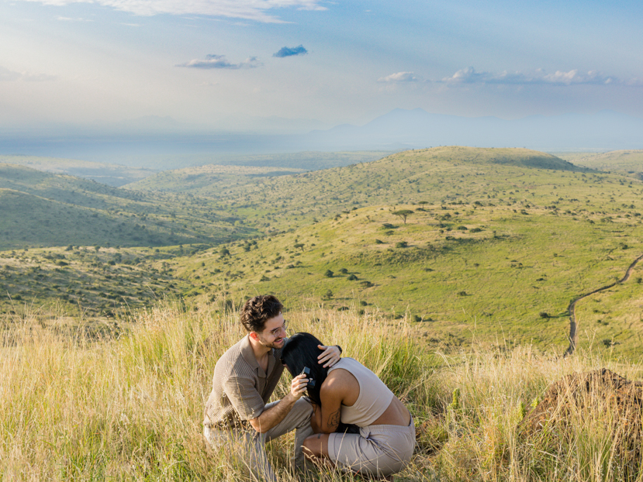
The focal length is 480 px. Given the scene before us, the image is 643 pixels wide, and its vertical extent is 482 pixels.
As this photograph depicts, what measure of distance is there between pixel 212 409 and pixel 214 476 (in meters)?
0.66

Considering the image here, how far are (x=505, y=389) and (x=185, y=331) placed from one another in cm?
465

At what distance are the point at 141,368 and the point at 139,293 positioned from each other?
7594cm

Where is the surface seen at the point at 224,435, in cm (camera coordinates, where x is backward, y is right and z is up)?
(-410, -80, -165)

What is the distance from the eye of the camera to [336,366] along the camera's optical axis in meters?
3.81

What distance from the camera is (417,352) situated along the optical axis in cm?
673

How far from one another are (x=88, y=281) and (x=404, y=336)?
276 feet

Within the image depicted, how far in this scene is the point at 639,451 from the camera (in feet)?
11.8

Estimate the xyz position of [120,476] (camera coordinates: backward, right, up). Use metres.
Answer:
(-3.75, -1.50, -1.79)

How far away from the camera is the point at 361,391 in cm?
388

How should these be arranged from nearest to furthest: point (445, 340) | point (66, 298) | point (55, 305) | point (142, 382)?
point (142, 382) < point (55, 305) < point (445, 340) < point (66, 298)

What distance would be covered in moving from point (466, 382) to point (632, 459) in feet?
6.88

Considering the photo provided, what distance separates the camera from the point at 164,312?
804 centimetres

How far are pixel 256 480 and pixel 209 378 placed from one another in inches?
103

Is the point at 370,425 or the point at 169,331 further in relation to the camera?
the point at 169,331

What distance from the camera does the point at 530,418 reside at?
163 inches

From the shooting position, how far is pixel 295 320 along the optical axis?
864 centimetres

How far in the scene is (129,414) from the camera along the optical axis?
189 inches

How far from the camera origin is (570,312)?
2672 inches

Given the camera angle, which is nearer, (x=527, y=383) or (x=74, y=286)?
(x=527, y=383)

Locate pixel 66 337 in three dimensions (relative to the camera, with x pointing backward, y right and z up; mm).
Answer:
(-7450, -3684, -1435)

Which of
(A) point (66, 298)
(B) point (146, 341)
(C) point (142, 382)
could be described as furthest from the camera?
(A) point (66, 298)

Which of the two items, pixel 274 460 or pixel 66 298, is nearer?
pixel 274 460
